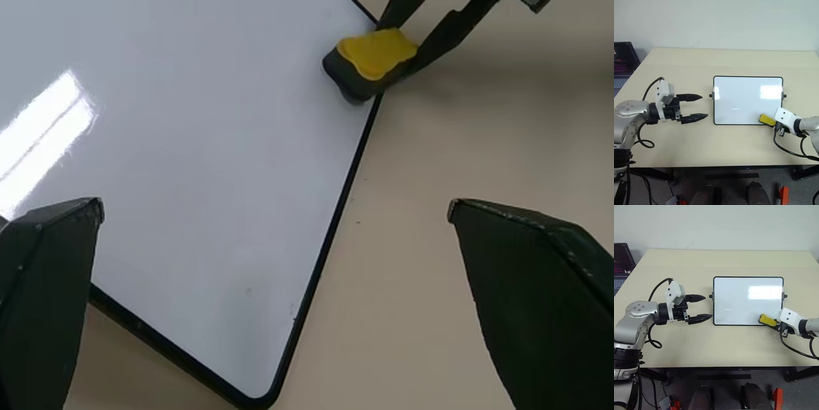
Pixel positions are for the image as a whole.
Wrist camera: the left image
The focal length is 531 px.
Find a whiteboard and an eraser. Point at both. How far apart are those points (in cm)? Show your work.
Whiteboard: at (142, 102), depth: about 22.9 cm
Eraser: at (376, 62), depth: about 31.0 cm
Offset in the image plane: about 12.7 cm
Depth offset = 31.0 - 22.9 = 8.1 cm
Straight-line distance = sqrt(offset in the image plane^2 + depth offset^2) = sqrt(12.7^2 + 8.1^2) = 15.1 cm
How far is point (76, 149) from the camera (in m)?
0.20
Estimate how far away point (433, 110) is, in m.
0.33
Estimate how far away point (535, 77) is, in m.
0.34
